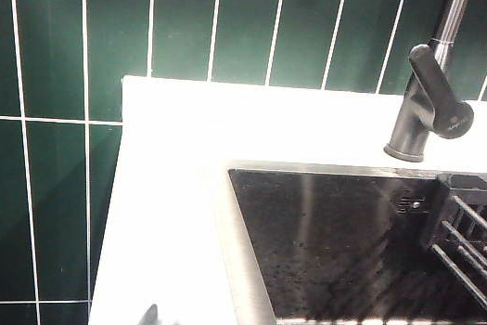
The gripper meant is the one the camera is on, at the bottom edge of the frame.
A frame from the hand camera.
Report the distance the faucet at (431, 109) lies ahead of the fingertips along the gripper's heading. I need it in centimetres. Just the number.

34.8

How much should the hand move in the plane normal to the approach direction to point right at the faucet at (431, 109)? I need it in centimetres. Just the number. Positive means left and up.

[-24.5, -9.7]

